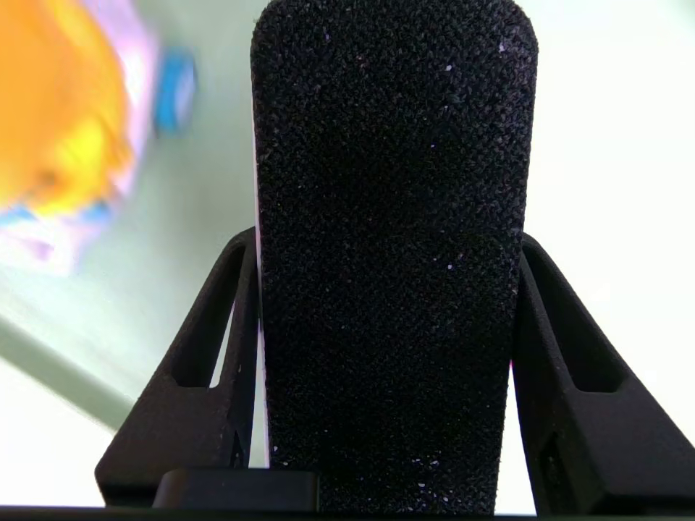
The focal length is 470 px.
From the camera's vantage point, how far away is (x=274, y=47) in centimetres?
8.5

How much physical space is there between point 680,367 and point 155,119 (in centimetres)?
23.9

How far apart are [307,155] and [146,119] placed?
10.8cm

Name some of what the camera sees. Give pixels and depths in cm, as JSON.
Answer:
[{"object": "black-topped white eraser", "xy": [389, 180], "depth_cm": 9.0}]

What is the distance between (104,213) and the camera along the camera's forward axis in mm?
173

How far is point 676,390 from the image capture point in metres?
0.207

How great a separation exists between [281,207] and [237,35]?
0.111 metres

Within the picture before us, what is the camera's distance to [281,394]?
104mm

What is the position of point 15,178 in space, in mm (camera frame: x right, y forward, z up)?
(-63, 87, 16)

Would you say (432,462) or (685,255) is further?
(685,255)

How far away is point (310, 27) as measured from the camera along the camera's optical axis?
0.084 metres

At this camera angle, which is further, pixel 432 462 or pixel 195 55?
pixel 195 55

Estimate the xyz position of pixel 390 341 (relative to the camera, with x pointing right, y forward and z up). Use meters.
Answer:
(0.009, 0.099, -0.017)

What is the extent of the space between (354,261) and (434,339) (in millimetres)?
24

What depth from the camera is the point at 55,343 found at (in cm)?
17.6

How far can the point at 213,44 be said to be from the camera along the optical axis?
0.171 meters

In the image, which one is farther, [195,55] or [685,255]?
[685,255]

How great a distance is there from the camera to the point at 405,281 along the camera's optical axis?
0.096 meters
